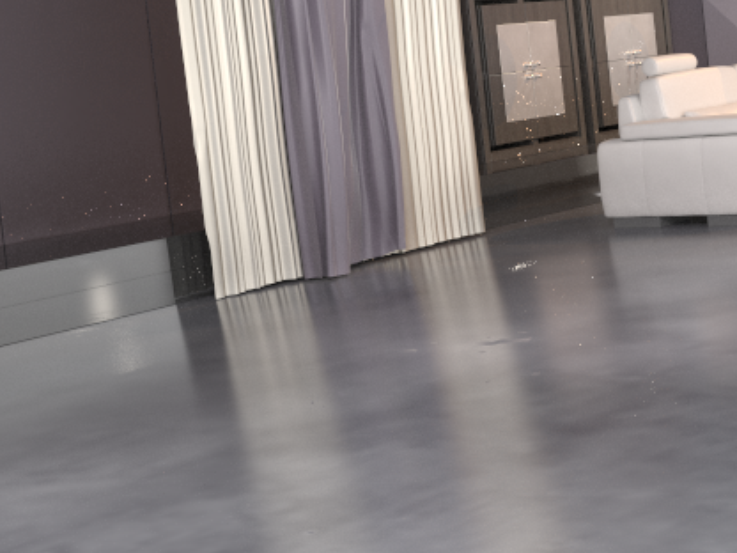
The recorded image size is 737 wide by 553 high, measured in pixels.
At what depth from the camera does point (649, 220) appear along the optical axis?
25.8ft

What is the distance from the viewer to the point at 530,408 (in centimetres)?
419

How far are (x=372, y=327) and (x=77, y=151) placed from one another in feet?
8.90

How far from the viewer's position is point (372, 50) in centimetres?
762

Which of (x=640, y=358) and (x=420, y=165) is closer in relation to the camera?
(x=640, y=358)

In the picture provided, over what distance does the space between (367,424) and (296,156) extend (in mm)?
3204

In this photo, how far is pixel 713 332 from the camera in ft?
16.1

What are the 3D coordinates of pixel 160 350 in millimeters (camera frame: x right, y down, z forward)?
(-755, 263, 5934)

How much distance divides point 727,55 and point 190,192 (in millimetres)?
5352

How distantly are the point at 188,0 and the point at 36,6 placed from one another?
115 centimetres

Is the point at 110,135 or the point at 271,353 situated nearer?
the point at 271,353

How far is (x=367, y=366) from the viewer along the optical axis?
5.09 m

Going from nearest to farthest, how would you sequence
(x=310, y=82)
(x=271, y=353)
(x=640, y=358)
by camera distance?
1. (x=640, y=358)
2. (x=271, y=353)
3. (x=310, y=82)

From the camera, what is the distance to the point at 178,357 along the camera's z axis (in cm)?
573

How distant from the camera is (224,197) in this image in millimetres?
7130

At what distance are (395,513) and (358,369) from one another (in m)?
1.68

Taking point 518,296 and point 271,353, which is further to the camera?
point 518,296

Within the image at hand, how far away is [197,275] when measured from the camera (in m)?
7.24

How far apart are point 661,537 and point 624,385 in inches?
53.8

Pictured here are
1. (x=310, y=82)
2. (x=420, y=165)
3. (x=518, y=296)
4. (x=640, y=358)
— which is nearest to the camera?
(x=640, y=358)

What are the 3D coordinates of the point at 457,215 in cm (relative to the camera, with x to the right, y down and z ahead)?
(47, -32, 826)

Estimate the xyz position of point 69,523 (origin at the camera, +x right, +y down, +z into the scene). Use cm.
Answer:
(-66, 54, 366)

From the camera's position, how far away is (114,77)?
26.7 feet
